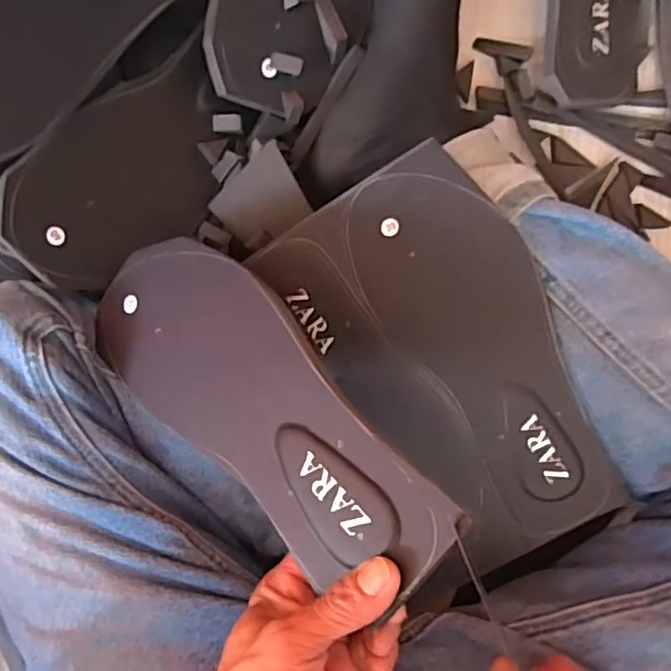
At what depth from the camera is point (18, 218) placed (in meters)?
0.341

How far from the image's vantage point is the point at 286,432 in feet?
0.986

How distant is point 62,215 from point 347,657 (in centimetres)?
30.1

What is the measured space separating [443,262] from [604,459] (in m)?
0.164

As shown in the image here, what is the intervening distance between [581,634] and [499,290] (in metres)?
0.211

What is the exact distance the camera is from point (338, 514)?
276 mm

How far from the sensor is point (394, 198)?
0.398 metres

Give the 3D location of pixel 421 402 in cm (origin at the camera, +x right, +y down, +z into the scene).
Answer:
(5.5, 4.7, 40.2)

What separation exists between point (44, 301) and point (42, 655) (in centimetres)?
22.0

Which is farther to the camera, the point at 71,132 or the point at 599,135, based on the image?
the point at 599,135

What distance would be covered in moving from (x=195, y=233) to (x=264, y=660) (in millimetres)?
285

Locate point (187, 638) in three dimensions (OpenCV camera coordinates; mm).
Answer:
(-92, 188, 343)

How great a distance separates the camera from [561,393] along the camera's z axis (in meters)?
0.394

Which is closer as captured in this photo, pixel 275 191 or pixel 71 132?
pixel 71 132

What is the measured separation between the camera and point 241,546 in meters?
0.392

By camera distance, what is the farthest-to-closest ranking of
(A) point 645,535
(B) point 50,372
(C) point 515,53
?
(C) point 515,53 → (A) point 645,535 → (B) point 50,372

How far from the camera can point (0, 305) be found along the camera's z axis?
0.335 metres

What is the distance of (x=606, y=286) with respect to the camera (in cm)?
39.3

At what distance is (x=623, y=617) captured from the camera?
338 millimetres

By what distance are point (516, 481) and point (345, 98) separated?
0.285 m

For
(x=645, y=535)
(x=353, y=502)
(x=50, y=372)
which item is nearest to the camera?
(x=353, y=502)

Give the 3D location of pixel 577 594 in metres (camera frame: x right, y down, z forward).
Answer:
(0.148, 0.162, 0.369)

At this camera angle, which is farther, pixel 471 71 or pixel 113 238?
pixel 471 71
